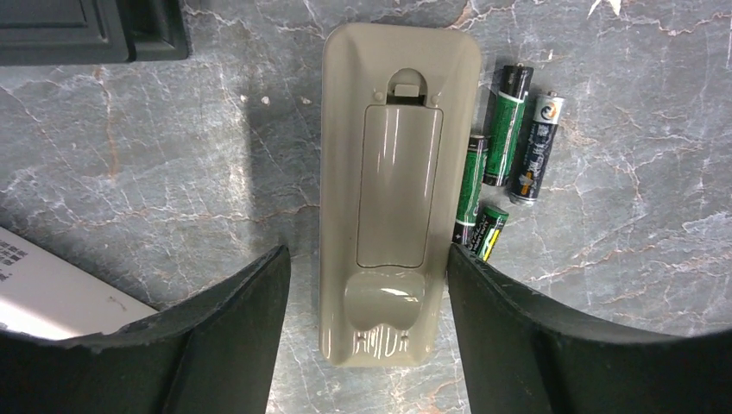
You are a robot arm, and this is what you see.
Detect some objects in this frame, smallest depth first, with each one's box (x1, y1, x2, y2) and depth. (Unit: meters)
1. white box: [0, 228, 156, 340]; 0.126 m
2. green battery: [483, 64, 533, 186]; 0.131 m
3. black and silver battery: [509, 91, 565, 205]; 0.141 m
4. green battery: [452, 135, 488, 245]; 0.141 m
5. green battery: [466, 205, 508, 261]; 0.147 m

